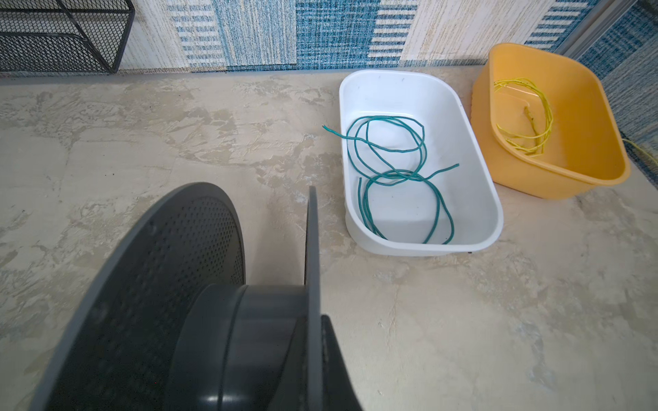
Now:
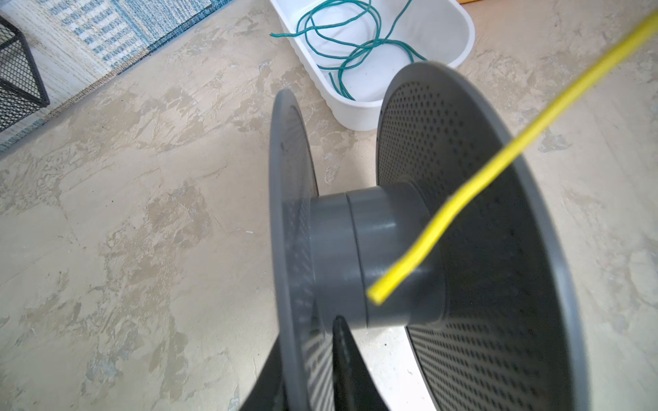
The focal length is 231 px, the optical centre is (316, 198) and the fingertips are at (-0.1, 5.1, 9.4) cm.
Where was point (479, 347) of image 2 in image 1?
out of view
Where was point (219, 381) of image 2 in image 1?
out of view
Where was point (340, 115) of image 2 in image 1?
[349, 225]
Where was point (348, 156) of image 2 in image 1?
[340, 264]
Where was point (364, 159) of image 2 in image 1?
[353, 277]
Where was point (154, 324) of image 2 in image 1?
[65, 321]
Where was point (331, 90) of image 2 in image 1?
[349, 199]
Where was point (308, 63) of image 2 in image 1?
[343, 160]
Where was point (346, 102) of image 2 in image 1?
[357, 223]
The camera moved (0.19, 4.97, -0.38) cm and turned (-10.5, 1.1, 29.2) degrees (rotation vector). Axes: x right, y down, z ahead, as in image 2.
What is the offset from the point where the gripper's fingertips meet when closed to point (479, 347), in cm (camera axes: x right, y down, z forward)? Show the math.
Match in image 1: out of view, so can't triangulate
Depth: about 7.9 cm
Right of the camera: about 5.6 cm
Down from the camera: about 4.8 cm
From the fingertips = (right, down, depth) - fingertips = (5.6, 4.8, 7.9) - (-0.1, 5.1, 9.4) = (5.7, -0.3, -1.5) cm
Between the fingers? no
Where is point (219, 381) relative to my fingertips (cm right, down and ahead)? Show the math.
Match in image 1: out of view, so can't triangulate
Depth: about 23.2 cm
Right of the camera: about -9.7 cm
Down from the camera: about 17.2 cm
From the fingertips = (right, down, depth) - fingertips = (-9.7, 17.2, 23.2) - (-0.1, 5.1, 9.4) = (-9.6, 12.1, 13.8) cm
Between the fingers? no
